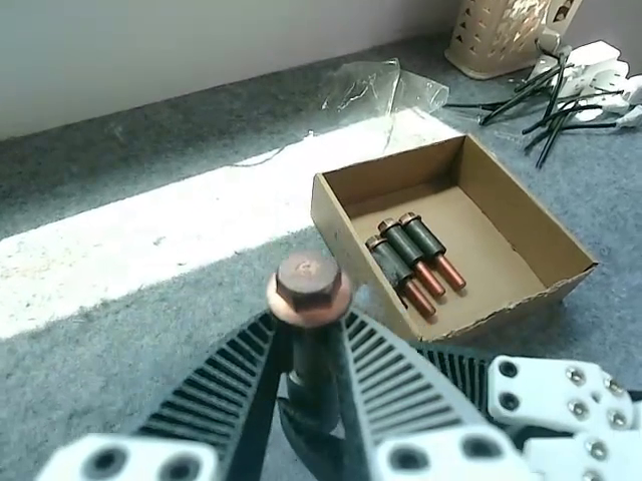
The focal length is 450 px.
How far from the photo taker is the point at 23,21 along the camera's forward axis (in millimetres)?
356

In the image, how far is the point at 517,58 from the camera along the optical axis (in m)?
0.549

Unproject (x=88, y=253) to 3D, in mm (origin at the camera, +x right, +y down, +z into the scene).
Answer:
(-176, 10, 345)

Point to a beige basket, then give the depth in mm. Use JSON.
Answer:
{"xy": [502, 34], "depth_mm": 508}

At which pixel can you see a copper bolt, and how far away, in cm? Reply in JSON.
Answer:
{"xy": [309, 286], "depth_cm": 10.5}

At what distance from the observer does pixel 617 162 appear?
0.470 m

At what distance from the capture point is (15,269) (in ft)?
1.085

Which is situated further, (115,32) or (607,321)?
(115,32)

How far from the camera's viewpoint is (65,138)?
1.386 ft

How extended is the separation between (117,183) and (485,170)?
316 millimetres

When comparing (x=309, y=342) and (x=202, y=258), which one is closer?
(x=309, y=342)

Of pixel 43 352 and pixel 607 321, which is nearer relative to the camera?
pixel 43 352

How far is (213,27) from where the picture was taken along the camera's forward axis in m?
0.445

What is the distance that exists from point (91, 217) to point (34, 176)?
0.245 feet

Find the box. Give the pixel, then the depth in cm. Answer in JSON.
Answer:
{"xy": [502, 230], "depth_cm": 38.8}

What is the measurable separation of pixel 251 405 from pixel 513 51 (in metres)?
0.567

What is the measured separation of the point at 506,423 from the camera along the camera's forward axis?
13.5cm

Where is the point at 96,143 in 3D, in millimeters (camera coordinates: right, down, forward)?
(-208, -90, 422)

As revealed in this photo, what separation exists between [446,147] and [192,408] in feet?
1.163

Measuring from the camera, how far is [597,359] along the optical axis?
324 mm
